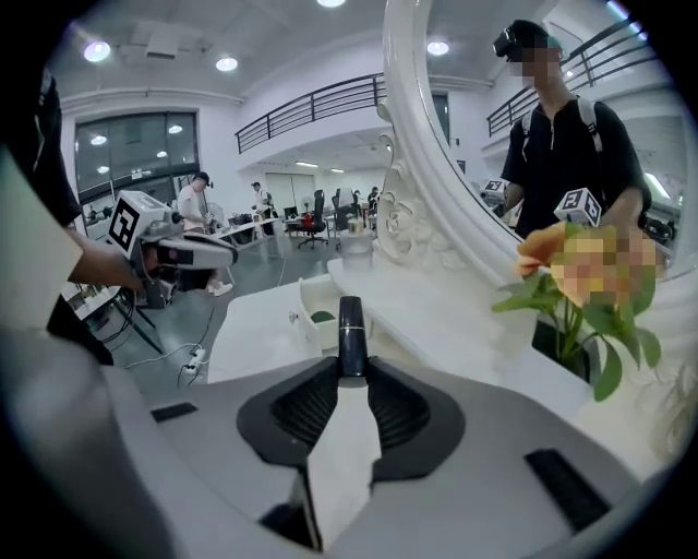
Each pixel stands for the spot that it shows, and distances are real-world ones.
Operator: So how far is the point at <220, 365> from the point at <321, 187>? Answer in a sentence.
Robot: The actual distance between the point at <220, 365> and the point at <321, 187> is close to 5.228 meters.
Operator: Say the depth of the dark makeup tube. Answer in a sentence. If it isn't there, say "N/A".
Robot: Looking through the camera, the dark makeup tube is about 0.125 meters away.
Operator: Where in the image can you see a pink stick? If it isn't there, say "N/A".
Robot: N/A
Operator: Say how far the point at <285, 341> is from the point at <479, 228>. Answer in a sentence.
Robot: The estimated distance from the point at <479, 228> to the point at <285, 341> is 0.355 meters.
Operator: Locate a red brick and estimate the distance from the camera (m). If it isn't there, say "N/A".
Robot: N/A
